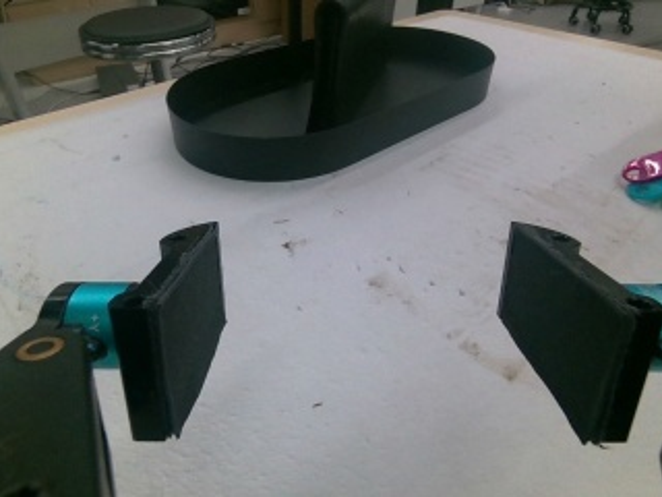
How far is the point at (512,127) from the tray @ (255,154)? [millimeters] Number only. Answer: 203
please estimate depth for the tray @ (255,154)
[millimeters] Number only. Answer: 268
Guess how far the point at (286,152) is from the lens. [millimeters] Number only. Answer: 268
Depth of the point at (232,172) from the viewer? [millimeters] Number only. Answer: 280
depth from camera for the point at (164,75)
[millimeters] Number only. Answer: 1156
